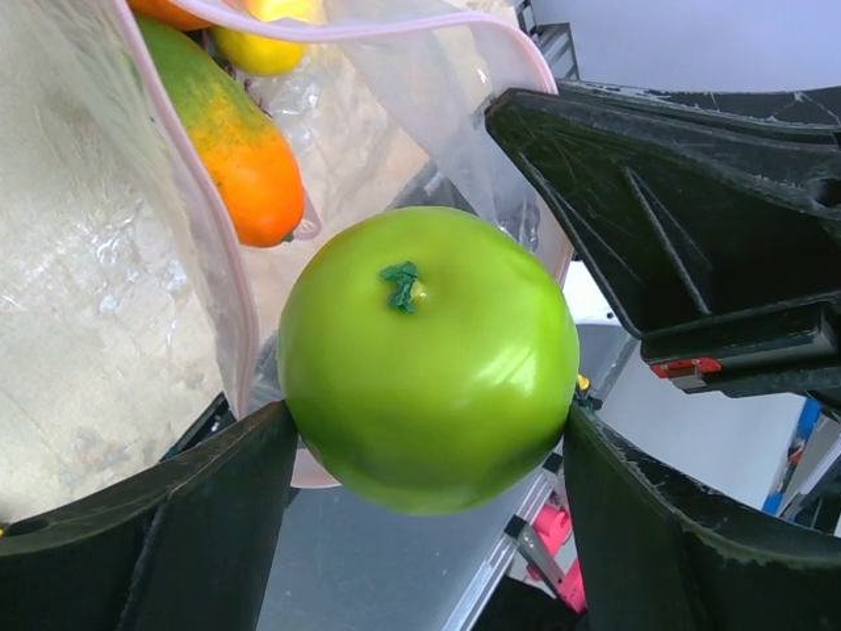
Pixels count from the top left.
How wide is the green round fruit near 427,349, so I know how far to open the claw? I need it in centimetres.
It's about 6.8 centimetres across.

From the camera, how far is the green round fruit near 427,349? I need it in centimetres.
Looks like 11.3 centimetres.

